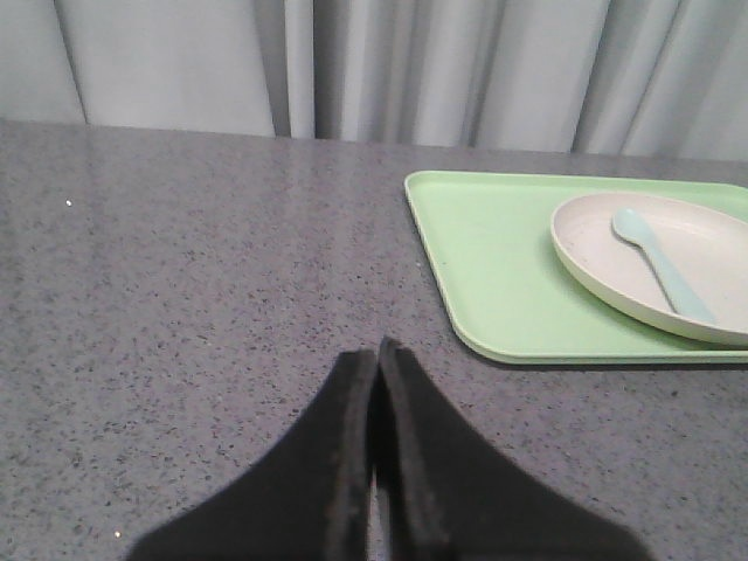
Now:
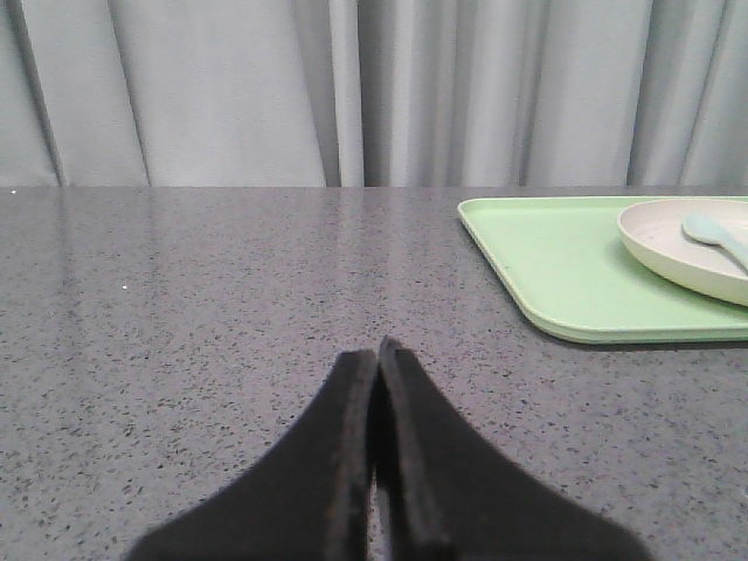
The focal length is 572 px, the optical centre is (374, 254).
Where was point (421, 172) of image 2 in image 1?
[373, 125]
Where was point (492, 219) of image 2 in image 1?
[437, 195]
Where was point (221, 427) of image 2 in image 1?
[165, 457]
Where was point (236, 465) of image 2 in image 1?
[179, 503]
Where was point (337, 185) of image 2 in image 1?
[286, 133]
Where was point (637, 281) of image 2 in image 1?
[561, 285]
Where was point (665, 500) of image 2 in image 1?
hidden
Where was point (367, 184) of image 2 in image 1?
[317, 134]
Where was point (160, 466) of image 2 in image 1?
[108, 503]
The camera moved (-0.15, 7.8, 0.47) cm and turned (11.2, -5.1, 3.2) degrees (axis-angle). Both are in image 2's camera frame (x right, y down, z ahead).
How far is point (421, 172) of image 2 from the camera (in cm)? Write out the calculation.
In image 1: (373, 125)
Lens distortion: small
Without the rotation = (373, 125) rotated by (-11.2, 5.1, -3.2) degrees = (420, 238)
Shift in y = 238 - 172 = 66 px
Pixels from centre = 238 - 254 = -16 px
Depth = (focal length × move down - pixels from centre × move ahead) / shift = (572 × 7.8 - (-16) × 0.47) / 66 = (4461.6 - (-7.52)) / 66 = 4469.12 / 66 = 67.7 cm
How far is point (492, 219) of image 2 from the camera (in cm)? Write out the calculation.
In image 1: (437, 195)
Lens distortion: small
Without the rotation = (437, 195) rotated by (-11.2, 5.1, -3.2) degrees = (489, 302)
Shift in y = 302 - 219 = 83 px
Pixels from centre = 302 - 254 = 48 px
Depth = (focal length × move down - pixels from centre × move ahead) / shift = (572 × 7.8 - 48 × 0.47) / 83 = (4461.6 - 22.56) / 83 = 4439.04 / 83 = 53.5 cm
